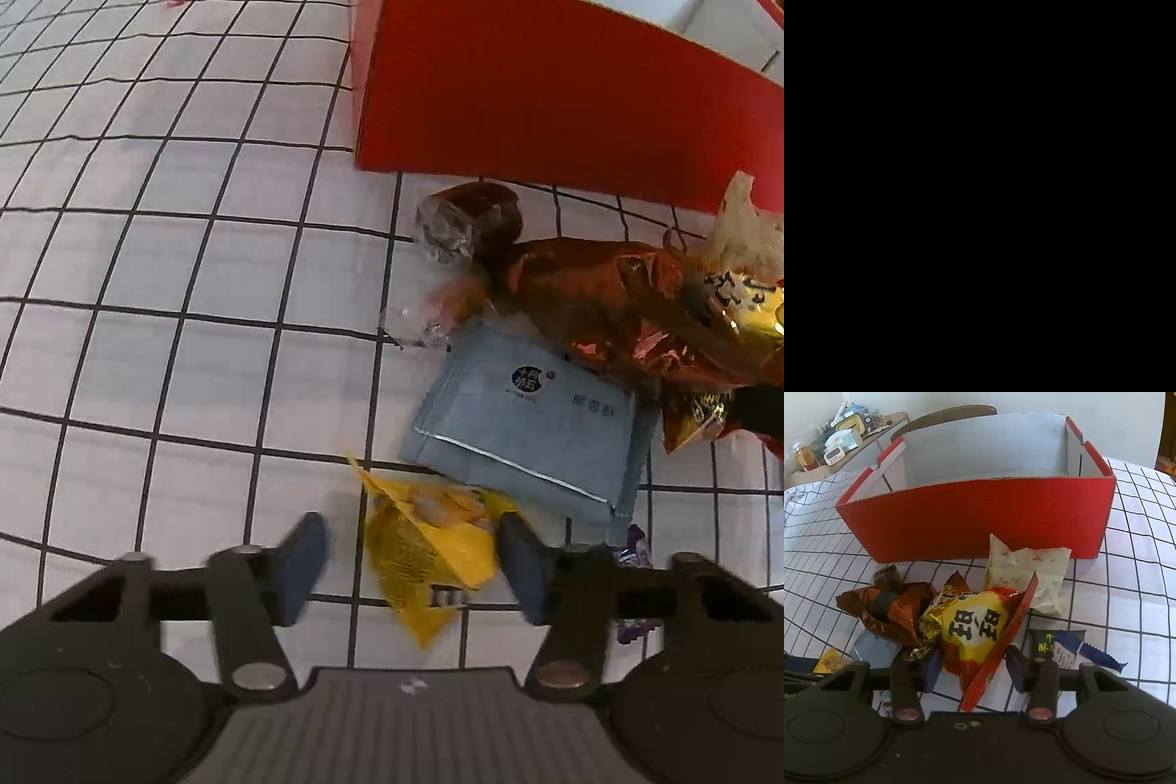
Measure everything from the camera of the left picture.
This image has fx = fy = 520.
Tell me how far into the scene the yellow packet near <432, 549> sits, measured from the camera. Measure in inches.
The depth of the yellow packet near <432, 549> is 5.1 inches.
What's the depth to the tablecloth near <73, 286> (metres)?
The depth of the tablecloth near <73, 286> is 0.180 metres.
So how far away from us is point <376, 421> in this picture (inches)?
The camera sees point <376, 421> at a depth of 7.2 inches.
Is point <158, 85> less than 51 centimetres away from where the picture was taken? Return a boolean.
True
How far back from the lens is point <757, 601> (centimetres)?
Point <757, 601> appears at a camera distance of 6.6 centimetres.
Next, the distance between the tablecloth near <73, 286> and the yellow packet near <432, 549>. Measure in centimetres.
The Euclidean distance from the tablecloth near <73, 286> to the yellow packet near <432, 549> measures 17.2 centimetres.
